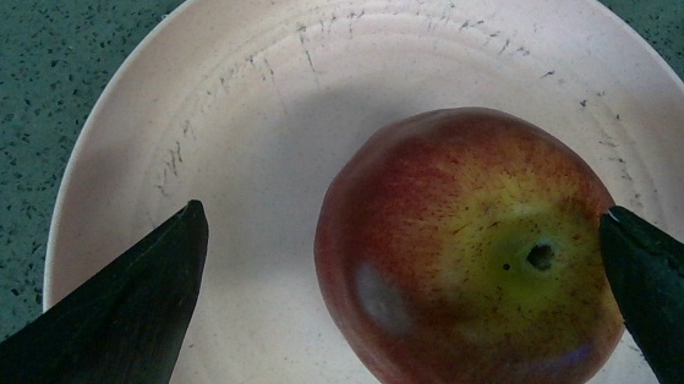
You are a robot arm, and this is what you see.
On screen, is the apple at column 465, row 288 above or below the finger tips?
The apple at column 465, row 288 appears below the finger tips in the photo.
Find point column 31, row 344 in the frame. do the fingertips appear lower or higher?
The fingertips are higher in the frame.
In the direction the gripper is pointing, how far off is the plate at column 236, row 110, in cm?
The plate at column 236, row 110: 7.7 cm.
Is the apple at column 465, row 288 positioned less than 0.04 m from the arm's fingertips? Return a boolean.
true
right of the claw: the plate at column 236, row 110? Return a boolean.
false
